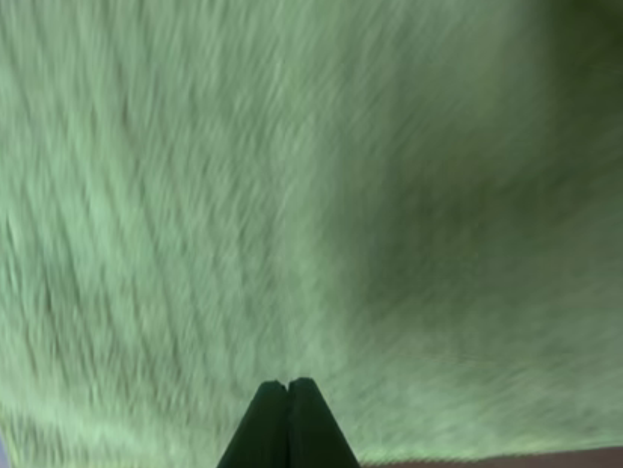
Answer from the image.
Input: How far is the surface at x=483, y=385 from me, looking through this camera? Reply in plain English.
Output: I'd say 15.4 cm.
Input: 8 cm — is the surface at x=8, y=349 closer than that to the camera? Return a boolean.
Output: False
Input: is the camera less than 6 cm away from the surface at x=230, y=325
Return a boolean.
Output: False
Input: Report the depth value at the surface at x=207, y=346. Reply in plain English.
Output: It's 14.5 cm away.
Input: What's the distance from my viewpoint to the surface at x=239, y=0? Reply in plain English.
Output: The surface at x=239, y=0 sits about 12.8 cm away.
